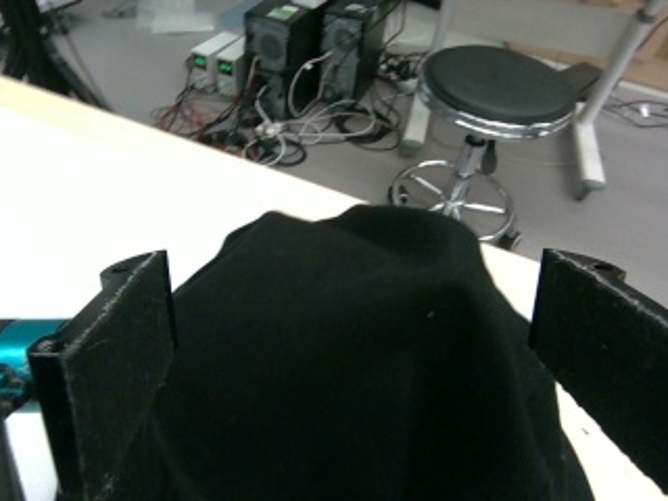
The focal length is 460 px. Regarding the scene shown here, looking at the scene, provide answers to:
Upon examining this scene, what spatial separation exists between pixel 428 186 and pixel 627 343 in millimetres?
1355

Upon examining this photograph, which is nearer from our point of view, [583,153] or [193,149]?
[193,149]

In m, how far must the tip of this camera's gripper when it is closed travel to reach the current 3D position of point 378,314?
0.03

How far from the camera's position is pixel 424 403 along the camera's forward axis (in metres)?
0.14

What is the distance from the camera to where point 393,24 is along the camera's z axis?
215.7 cm

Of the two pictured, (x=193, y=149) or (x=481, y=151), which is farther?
(x=481, y=151)

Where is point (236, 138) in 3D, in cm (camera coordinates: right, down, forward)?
(-33.9, -38.8, 155.9)

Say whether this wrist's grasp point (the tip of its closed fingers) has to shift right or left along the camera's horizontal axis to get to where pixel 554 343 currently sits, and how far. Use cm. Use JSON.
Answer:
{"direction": "right", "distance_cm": 4.4}

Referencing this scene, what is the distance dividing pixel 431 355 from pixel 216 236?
0.890ft

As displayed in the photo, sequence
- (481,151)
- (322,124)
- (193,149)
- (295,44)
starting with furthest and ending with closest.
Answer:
(322,124) > (295,44) > (481,151) > (193,149)

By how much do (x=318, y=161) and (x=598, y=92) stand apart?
975 mm

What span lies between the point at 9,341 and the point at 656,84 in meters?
2.59

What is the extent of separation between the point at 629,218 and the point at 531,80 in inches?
29.54

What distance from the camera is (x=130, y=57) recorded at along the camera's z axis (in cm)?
192.5

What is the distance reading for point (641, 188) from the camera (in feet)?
5.17

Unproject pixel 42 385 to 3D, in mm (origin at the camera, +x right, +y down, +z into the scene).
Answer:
(-39, 18, 58)

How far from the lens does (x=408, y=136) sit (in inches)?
62.14

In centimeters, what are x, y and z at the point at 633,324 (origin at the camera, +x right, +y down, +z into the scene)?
(4.7, 1.2, 7.5)

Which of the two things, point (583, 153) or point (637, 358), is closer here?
point (637, 358)

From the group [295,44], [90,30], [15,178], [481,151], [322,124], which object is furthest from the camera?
[90,30]

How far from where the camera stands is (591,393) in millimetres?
85

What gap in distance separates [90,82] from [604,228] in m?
1.93

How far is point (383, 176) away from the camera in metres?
1.52

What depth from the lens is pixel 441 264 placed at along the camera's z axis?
0.453 feet

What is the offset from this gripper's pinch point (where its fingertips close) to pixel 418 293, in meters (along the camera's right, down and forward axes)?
(0.023, 0.006, 0.021)

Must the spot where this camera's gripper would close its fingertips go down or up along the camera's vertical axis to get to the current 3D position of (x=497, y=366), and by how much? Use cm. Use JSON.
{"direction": "down", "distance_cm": 2.5}

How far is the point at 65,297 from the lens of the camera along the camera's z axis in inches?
12.37
